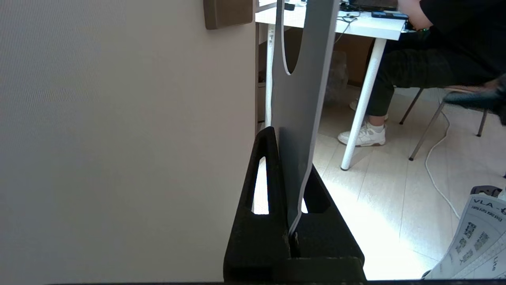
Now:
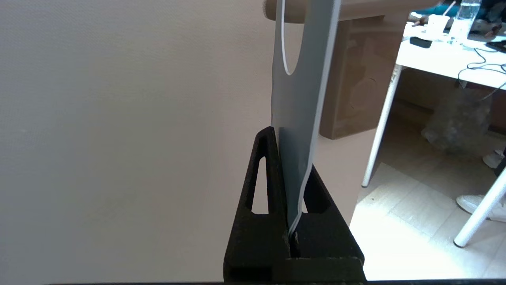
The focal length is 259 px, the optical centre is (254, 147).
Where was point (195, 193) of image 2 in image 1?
[97, 81]
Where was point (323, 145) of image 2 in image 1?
[211, 42]
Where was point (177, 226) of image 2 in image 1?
[84, 122]
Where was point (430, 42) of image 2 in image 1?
[293, 5]
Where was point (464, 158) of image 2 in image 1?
[338, 107]
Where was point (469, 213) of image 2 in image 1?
[346, 144]
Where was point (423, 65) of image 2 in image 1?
[291, 22]
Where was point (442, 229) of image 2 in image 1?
[332, 161]
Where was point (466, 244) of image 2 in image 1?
[348, 167]
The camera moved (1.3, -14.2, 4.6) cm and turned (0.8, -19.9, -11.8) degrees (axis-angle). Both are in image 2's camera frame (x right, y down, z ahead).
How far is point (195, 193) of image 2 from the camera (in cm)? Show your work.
Match in image 1: (97, 81)
Lens distortion: small
Without the rotation = (97, 81) rotated by (-0.8, 19.9, 11.8) degrees = (216, 74)
Disparity in y = 74 − 193 = -119 px
Pixels from centre = 74 − 147 = -73 px
Depth = (focal length × move down − pixels from centre × move ahead) ÷ disparity = (259 × (-14.2) − (-73) × 4.6) ÷ (-119) = (-3677.8 − (-335.8)) ÷ (-119) = -3342 ÷ (-119) = 28.1 cm
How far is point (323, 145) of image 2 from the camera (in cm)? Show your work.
Match in image 1: (211, 42)
Lens distortion: small
Without the rotation = (211, 42) rotated by (-0.8, 19.9, 11.8) degrees = (324, 47)
Disparity in y = 47 − 145 = -98 px
Pixels from centre = 47 − 147 = -100 px
Depth = (focal length × move down − pixels from centre × move ahead) ÷ disparity = (259 × (-14.2) − (-100) × 4.6) ÷ (-98) = (-3677.8 − (-460)) ÷ (-98) = -3217.8 ÷ (-98) = 32.8 cm
